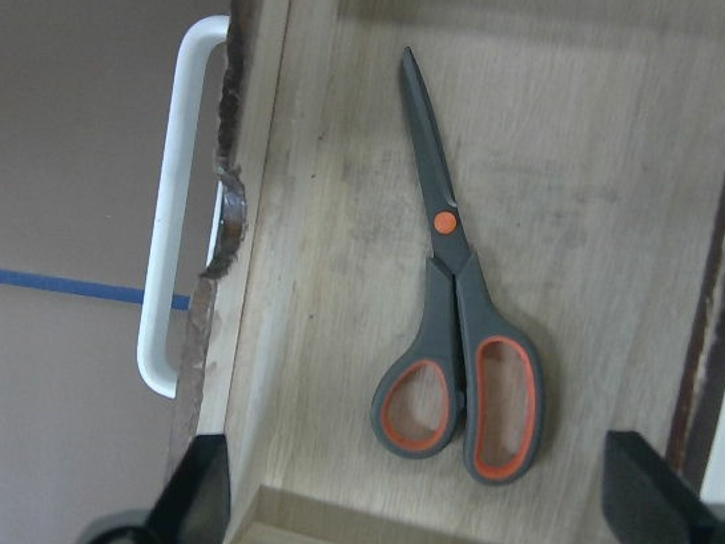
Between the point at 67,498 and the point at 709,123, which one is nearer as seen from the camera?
the point at 709,123

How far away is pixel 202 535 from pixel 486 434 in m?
0.195

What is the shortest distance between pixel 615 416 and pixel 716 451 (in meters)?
0.060

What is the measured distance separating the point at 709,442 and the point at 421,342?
12.1 cm

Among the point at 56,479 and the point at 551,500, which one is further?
the point at 56,479

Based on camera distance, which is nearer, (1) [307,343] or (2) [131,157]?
(1) [307,343]

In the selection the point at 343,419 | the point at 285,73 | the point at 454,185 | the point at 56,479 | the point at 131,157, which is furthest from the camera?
the point at 56,479

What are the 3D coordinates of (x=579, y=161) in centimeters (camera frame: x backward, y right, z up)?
(-26.7, 9.4, 4.8)

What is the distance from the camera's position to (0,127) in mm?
421

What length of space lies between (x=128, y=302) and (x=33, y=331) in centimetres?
7.4

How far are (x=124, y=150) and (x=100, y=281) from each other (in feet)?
0.298

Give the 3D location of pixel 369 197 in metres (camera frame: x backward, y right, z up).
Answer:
(-0.287, 0.003, 0.034)

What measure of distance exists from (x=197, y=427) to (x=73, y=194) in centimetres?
24.0

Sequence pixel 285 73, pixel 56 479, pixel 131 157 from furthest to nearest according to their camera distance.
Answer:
pixel 56 479 > pixel 131 157 > pixel 285 73

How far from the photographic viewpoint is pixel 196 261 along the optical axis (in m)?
0.419

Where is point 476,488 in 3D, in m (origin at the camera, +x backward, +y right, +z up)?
(-0.295, 0.054, -0.103)

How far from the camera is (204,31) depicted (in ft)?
0.866

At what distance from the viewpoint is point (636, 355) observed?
0.895ft

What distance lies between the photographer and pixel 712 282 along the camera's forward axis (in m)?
0.229

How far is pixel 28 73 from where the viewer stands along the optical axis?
41.3 cm

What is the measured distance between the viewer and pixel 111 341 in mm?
435

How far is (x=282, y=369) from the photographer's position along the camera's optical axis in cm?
30.7

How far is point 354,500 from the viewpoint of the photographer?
0.999 ft
